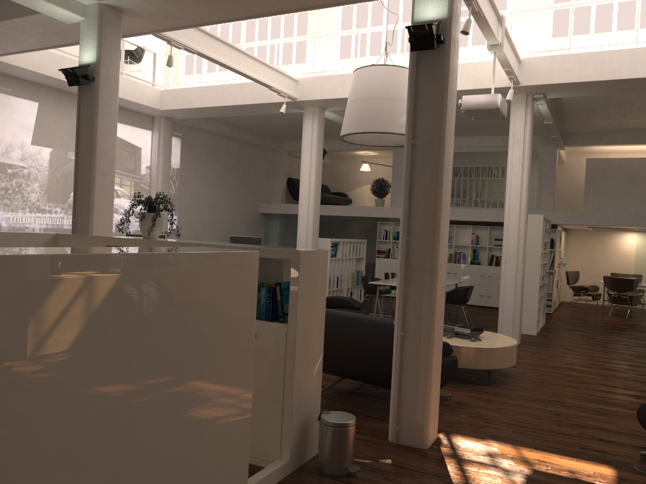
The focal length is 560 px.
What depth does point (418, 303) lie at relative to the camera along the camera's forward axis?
18.0 ft

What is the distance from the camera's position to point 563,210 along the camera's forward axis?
66.5ft

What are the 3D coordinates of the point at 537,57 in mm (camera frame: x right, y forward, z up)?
(3939, 10289, 3405)

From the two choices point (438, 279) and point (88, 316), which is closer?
point (88, 316)

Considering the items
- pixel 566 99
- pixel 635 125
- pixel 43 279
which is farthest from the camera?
pixel 635 125

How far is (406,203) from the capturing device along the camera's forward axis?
5550mm

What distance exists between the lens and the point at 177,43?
906 centimetres

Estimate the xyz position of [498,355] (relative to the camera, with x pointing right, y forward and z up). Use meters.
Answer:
(2.50, 7.95, -1.61)

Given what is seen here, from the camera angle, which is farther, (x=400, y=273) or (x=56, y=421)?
(x=400, y=273)

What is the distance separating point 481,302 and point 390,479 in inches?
518

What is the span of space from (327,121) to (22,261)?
1456cm

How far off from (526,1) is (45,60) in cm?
986

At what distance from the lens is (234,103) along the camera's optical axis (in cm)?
1334

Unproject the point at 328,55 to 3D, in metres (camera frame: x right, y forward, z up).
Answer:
(0.13, 13.44, 4.48)

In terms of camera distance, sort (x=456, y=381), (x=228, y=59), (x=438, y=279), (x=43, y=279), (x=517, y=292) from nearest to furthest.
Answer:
(x=43, y=279) < (x=438, y=279) < (x=456, y=381) < (x=228, y=59) < (x=517, y=292)

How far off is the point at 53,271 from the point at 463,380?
268 inches

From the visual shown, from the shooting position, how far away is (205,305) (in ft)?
11.9

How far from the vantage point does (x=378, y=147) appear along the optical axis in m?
19.3

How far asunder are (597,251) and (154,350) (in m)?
19.7

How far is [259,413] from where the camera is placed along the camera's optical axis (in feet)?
16.1

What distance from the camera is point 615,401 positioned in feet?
24.6

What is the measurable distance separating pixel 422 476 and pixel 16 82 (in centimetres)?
1151

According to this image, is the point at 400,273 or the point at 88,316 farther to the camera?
the point at 400,273
